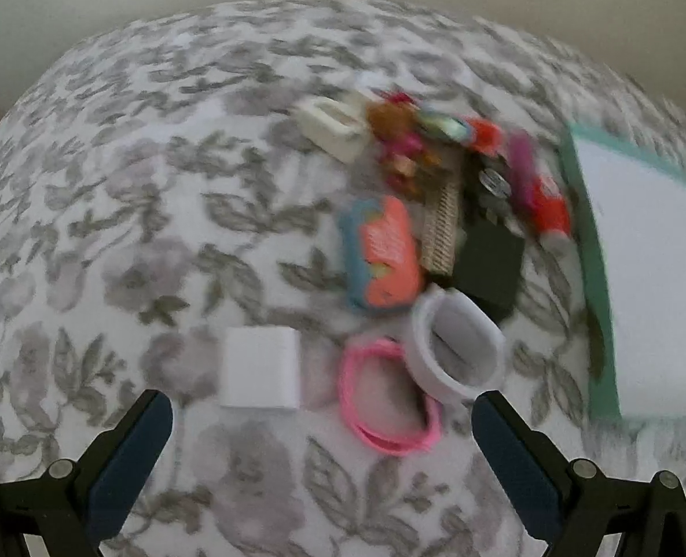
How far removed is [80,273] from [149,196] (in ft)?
0.28

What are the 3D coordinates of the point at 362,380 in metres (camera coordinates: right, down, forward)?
(0.011, 0.056, 0.191)

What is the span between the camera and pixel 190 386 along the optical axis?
190 millimetres

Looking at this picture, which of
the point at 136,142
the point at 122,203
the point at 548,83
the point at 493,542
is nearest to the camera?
the point at 493,542

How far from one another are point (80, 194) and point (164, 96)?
144 mm

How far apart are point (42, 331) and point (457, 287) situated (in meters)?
0.30

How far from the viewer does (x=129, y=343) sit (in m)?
0.20

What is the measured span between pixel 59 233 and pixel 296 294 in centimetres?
23.5

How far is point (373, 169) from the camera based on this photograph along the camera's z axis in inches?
10.03

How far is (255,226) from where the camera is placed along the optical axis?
236 mm

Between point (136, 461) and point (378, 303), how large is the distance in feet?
0.47

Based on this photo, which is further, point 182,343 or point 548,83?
point 548,83

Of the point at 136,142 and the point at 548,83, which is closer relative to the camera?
the point at 136,142

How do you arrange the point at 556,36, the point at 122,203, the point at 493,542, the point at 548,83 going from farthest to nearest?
the point at 556,36 > the point at 548,83 > the point at 122,203 > the point at 493,542

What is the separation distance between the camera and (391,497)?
0.16 m

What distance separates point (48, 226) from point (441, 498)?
0.39 meters

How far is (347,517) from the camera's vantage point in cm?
15.8

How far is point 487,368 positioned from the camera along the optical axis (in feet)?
0.59

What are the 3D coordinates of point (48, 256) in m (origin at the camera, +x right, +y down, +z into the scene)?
(-0.260, -0.023, 0.236)

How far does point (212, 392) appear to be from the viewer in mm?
189

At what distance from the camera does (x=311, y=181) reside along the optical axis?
251 millimetres

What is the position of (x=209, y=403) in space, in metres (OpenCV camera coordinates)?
(-0.076, 0.072, 0.186)

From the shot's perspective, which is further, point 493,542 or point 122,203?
point 122,203
